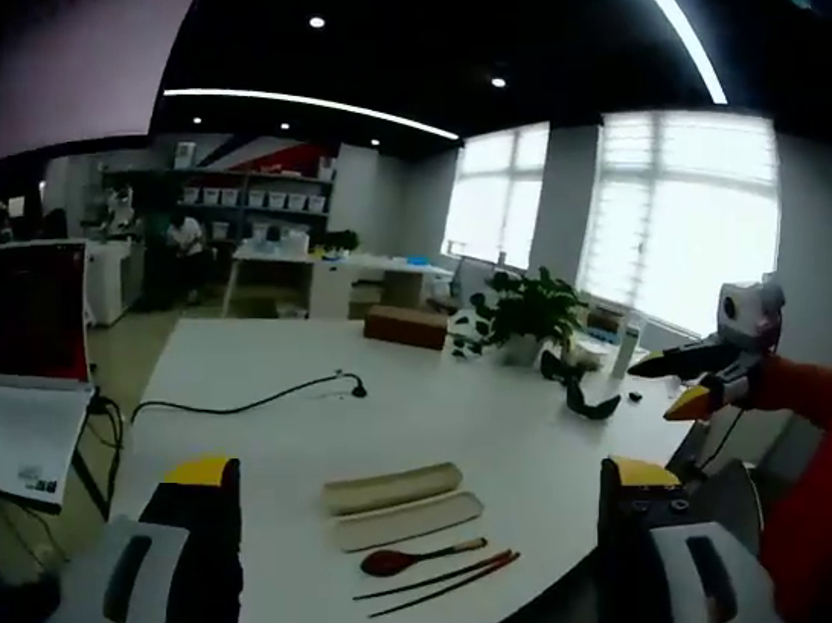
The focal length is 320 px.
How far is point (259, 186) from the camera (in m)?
4.786
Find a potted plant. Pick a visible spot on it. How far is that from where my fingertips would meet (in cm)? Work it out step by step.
Where the fingertips would meet: pixel (427, 439), depth ~ 12.4 cm
Potted plant: pixel (531, 313), depth ~ 111.9 cm
Ahead = object depth - fingertip depth = 111.9 - 12.4 = 99.5 cm
Right of the fingertips ~ 34.8 cm
Down from the fingertips ~ -5.8 cm
Distance = sqrt(ahead**2 + right**2 + down**2) = sqrt(99.5**2 + 34.8**2 + (-5.8)**2) = 105.6 cm
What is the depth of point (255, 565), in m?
0.264
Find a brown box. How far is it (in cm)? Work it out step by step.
Pixel: (416, 328)
Edge pixels: (366, 320), (445, 333)
Size in pixels = sqrt((445 - 366)**2 + (333 - 320)**2) = 80 px
True size ~ 28.7 cm
Distance = focal length * true size / size in pixels = 320 * 28.7 / 80 = 114.8 cm
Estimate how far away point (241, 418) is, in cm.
55.0
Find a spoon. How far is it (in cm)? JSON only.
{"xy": [386, 562], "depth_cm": 32.2}
